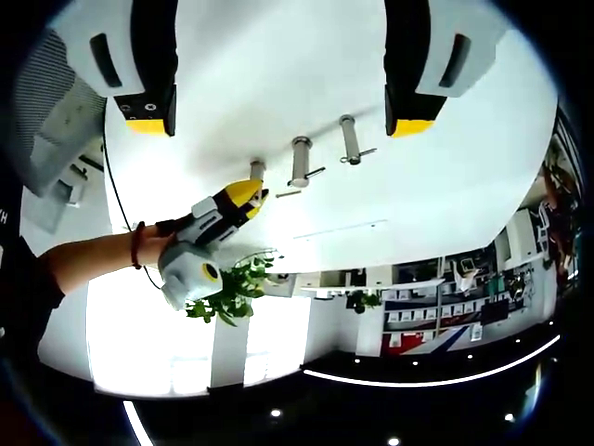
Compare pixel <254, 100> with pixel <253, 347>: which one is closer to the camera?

pixel <254, 100>

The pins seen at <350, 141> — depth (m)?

roughly 0.18 m

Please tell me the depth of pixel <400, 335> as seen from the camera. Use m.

roughly 3.75 m

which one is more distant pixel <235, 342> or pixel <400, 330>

pixel <400, 330>

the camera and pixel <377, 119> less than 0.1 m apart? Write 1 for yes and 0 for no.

0

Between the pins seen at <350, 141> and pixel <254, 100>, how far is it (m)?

roughly 0.11 m

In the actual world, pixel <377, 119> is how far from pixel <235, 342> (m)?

roughly 3.16 m

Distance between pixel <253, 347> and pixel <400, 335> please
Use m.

roughly 3.71 m

